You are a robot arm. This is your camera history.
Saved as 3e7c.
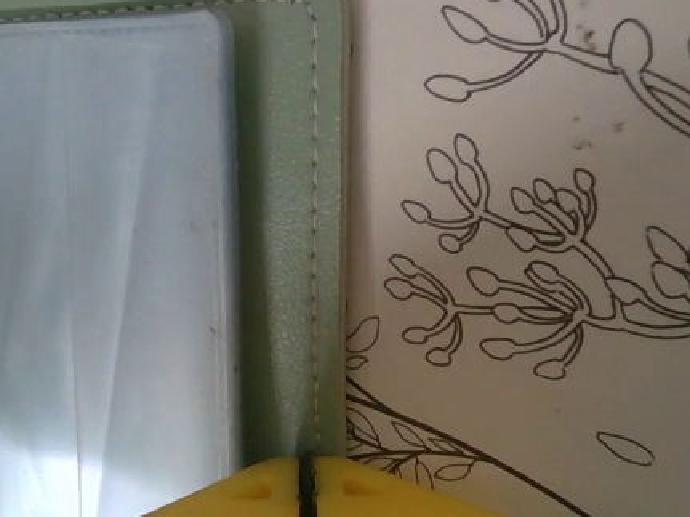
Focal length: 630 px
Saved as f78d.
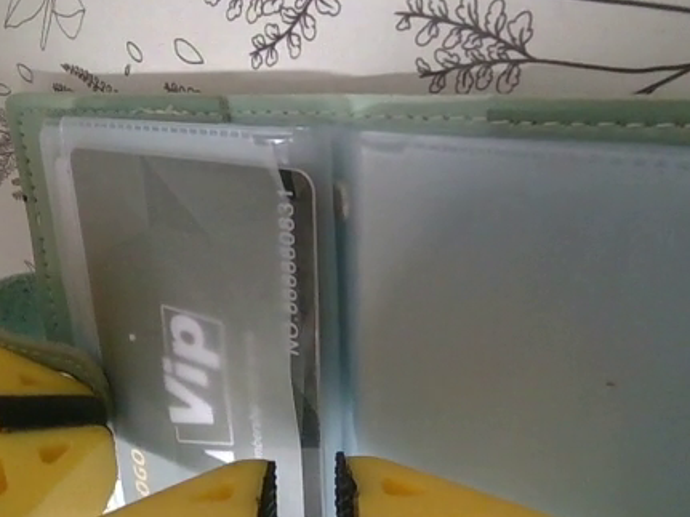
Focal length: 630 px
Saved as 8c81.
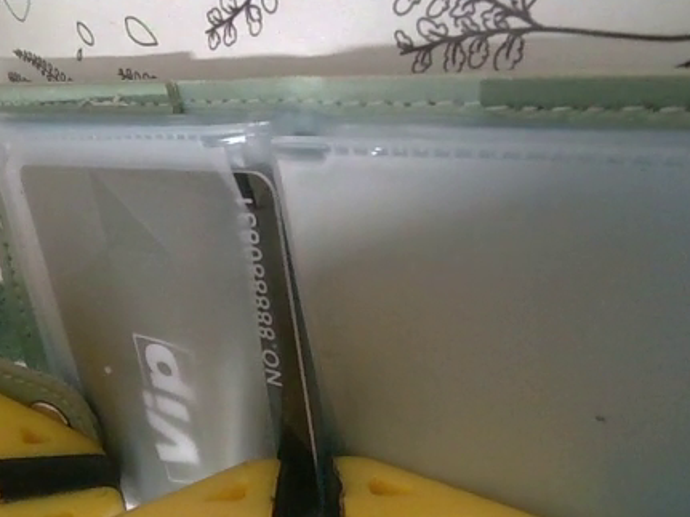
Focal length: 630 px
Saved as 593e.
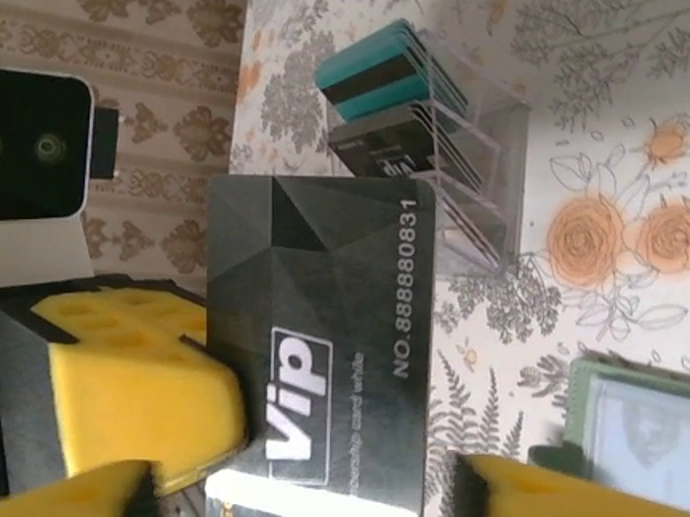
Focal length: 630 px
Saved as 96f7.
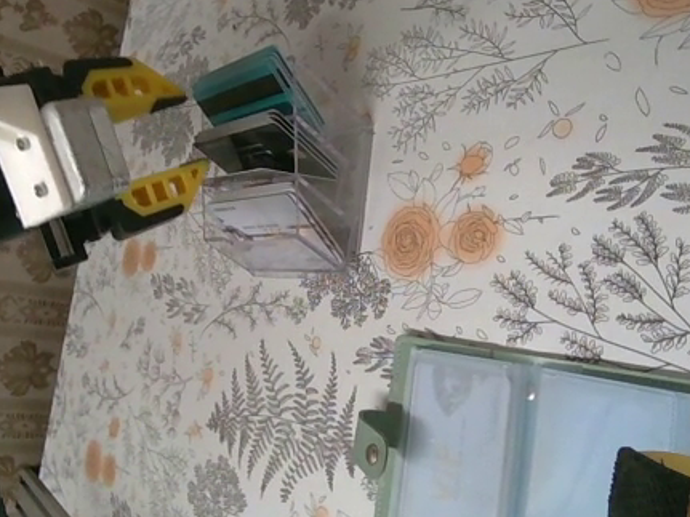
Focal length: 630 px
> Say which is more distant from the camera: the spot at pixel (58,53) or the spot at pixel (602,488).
spot at pixel (58,53)
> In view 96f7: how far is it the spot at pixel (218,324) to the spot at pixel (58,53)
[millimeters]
479
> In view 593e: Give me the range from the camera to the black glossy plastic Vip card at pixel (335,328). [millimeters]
105
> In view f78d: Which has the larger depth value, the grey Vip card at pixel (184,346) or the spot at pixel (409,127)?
grey Vip card at pixel (184,346)
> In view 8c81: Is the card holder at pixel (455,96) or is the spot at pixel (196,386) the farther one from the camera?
spot at pixel (196,386)
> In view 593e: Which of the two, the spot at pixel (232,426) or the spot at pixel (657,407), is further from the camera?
spot at pixel (657,407)
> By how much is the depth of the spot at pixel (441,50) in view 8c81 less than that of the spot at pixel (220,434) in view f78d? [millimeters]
48
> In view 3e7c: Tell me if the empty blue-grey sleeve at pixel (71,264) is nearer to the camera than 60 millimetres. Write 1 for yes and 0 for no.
0
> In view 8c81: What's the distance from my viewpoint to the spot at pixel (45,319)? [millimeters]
115
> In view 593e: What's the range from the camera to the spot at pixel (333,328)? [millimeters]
106
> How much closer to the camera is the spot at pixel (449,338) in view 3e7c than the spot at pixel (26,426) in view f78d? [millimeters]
30
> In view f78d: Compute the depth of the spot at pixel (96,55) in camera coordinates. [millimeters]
117
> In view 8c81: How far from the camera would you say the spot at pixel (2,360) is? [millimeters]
119
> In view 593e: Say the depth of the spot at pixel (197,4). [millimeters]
747
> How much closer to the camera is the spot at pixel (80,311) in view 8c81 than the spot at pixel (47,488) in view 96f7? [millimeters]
583
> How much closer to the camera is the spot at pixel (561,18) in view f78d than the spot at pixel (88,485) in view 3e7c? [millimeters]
21
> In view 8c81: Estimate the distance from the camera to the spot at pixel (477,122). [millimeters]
63
